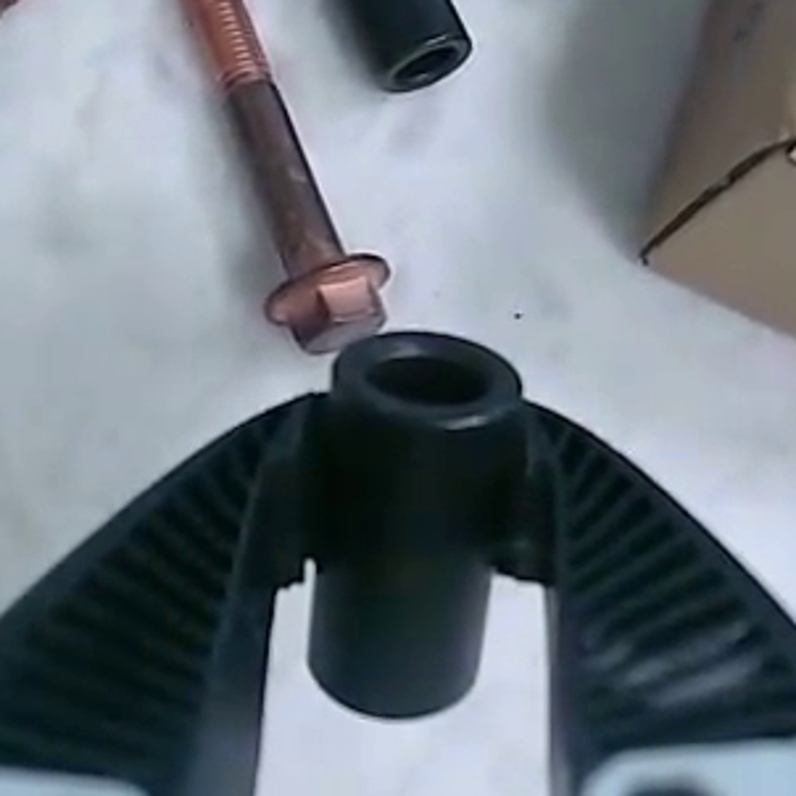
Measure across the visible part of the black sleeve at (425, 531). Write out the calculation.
Real size ≈ 4.2 cm
Opposite edges: (425, 333), (425, 715)
Size in pixels = 715 - 333 = 382 px
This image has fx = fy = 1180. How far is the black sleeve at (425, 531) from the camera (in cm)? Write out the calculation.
Depth = focal length × real size / size in pixels = 1180 × 4.2 / 382 = 13.0 cm
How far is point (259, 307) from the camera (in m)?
0.19
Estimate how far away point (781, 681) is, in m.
0.09
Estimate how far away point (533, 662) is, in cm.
18.4
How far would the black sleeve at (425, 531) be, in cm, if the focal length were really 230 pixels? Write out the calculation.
Depth = focal length × real size / size in pixels = 230 × 4.2 / 382 = 2.5 cm
